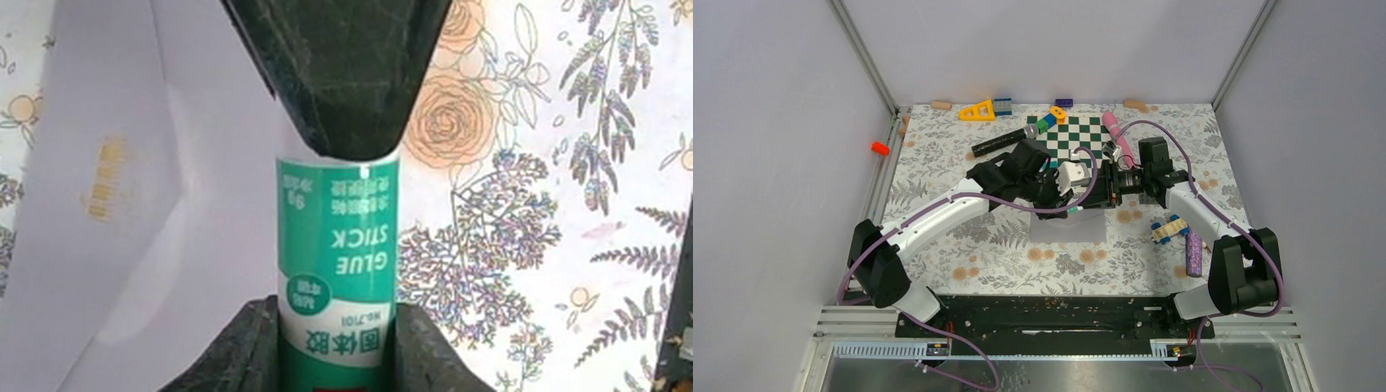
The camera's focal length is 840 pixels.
Prompt: what is distance of the surface at [288, 196] to the camera
(1) 44.4 cm
(2) 23.5 cm
(3) 12.5 cm
(4) 6.6 cm
Response: 3

Prompt: what is distance of the surface at [338, 22] to the camera
(1) 5.7 cm
(2) 10.6 cm
Response: 2

Prompt: what is distance of the surface at [670, 86] to the camera
(1) 14.1 cm
(2) 53.0 cm
(3) 22.0 cm
(4) 34.1 cm
Response: 4

Prompt: what is distance of the surface at [558, 93] to the camera
(1) 33.9 cm
(2) 22.8 cm
Response: 1

Prompt: what is distance of the surface at [206, 9] to the camera
(1) 21.3 cm
(2) 32.5 cm
(3) 49.7 cm
(4) 76.0 cm
Response: 2

